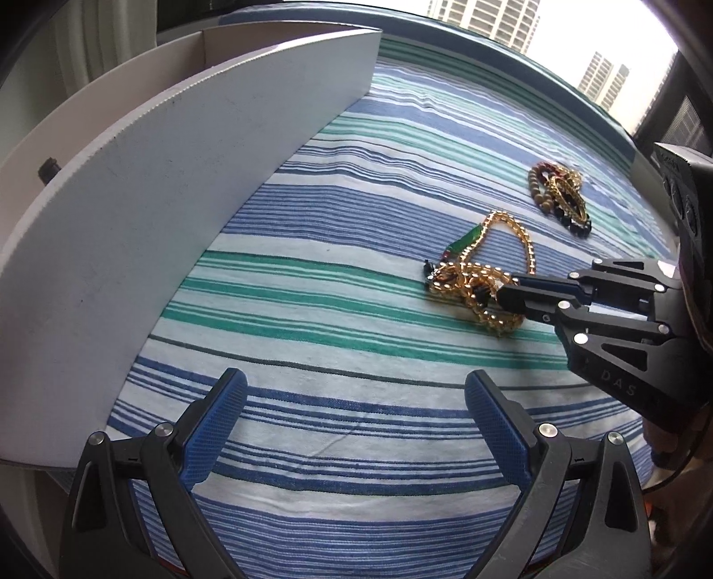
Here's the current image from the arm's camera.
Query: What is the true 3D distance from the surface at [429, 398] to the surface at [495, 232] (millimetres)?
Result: I get 132 millimetres.
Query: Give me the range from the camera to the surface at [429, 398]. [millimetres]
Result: The camera is 122 millimetres from the surface at [429, 398].
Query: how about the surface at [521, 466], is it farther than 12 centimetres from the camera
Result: no
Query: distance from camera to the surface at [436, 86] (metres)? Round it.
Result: Depth: 0.34 metres.
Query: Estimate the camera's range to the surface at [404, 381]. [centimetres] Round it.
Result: About 12 centimetres.
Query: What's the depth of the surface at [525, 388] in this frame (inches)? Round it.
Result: 5 inches, roughly.
